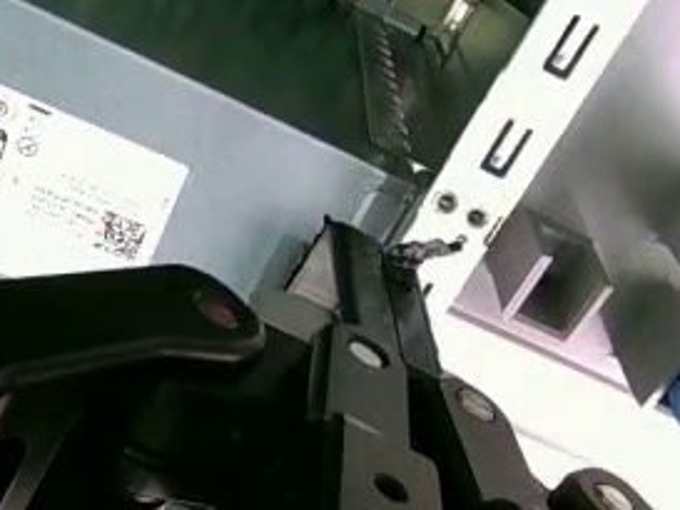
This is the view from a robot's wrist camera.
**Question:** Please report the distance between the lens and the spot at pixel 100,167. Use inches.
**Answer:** Depth: 8.3in.

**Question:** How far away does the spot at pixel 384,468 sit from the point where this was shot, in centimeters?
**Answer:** About 9.4cm.

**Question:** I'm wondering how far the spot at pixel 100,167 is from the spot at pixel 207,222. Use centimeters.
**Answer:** Roughly 2.6cm.

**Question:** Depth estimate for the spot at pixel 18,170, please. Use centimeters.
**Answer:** The camera is 21.1cm from the spot at pixel 18,170.

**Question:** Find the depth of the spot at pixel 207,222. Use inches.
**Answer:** That's 8.5in.

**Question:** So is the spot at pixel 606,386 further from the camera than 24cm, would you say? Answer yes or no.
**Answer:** yes

